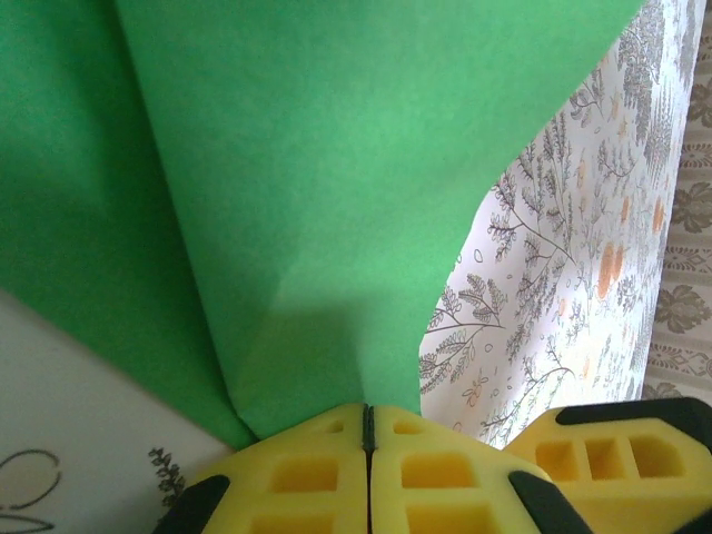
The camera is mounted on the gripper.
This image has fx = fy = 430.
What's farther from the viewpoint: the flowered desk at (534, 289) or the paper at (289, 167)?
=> The flowered desk is further.
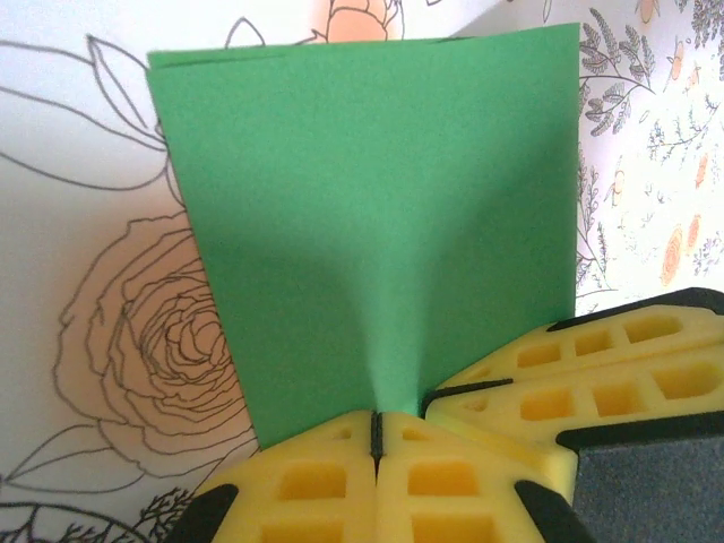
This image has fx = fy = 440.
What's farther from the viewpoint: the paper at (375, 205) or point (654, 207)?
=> Point (654, 207) is further.
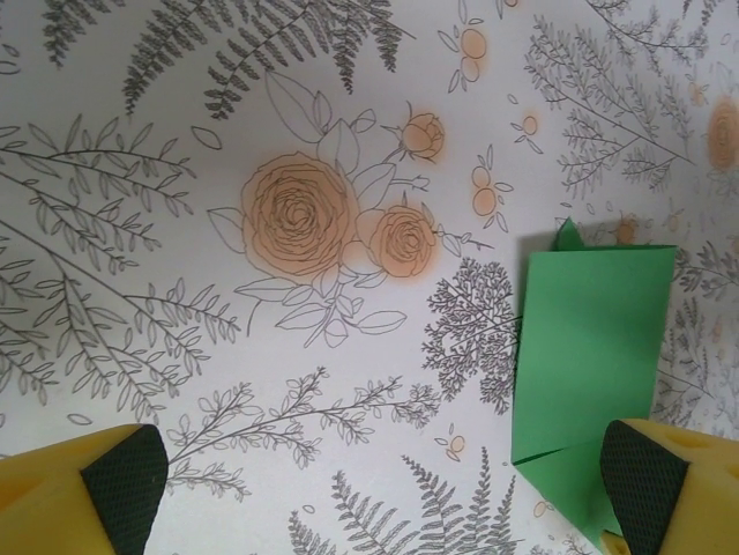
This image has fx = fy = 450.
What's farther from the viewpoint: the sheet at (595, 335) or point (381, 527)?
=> The sheet at (595, 335) is further.
